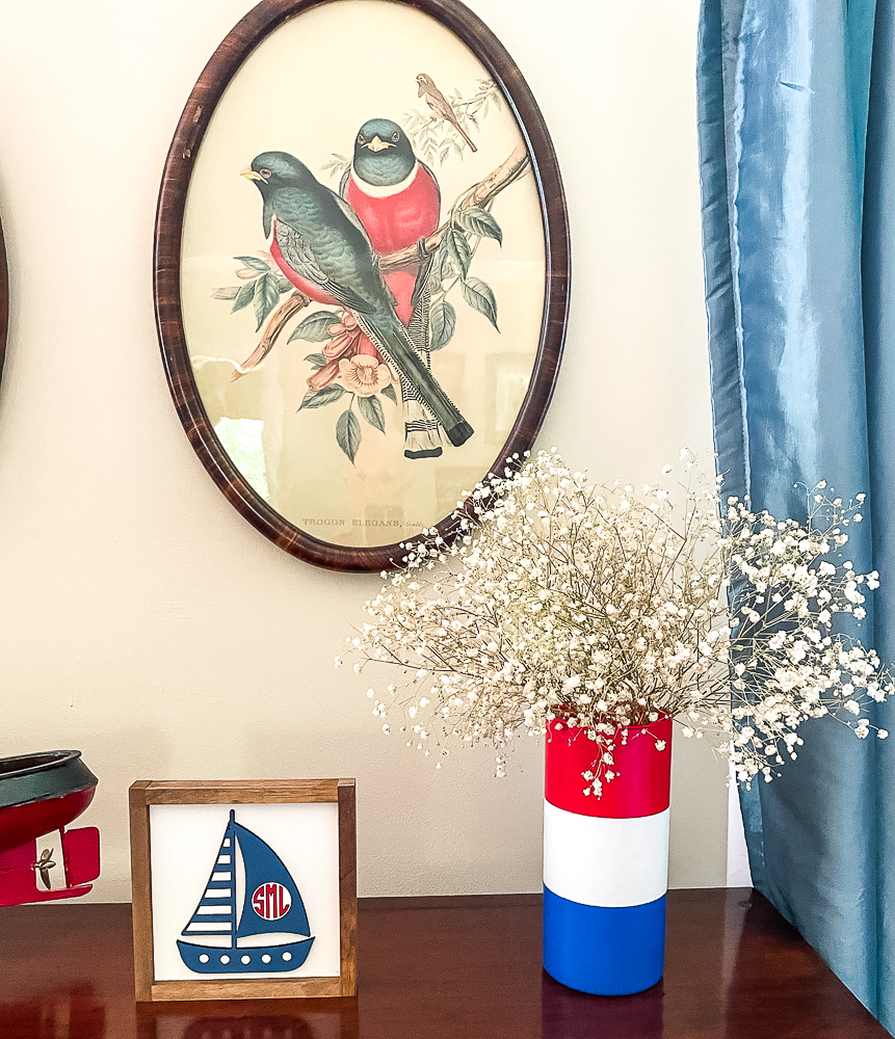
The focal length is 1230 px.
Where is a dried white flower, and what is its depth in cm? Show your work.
Location: (624, 620)
Edge pixels: (370, 616), (861, 616)
Size in the image = 861 − 370 = 491 px
True size ≈ 39.3 cm
Distance from the camera = focal length × true size / size in the image = 1230 × 39.3 / 491 = 98.5 cm
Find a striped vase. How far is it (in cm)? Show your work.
Location: (606, 861)
Edge pixels: (602, 994), (621, 733)
Size in the image = √((621 − 602)² + (994 − 733)²) = 262 px
True size ≈ 20.9 cm
Distance from the camera = focal length × true size / size in the image = 1230 × 20.9 / 262 = 98.1 cm
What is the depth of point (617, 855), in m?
0.967
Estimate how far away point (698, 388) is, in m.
1.200
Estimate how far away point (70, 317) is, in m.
1.134
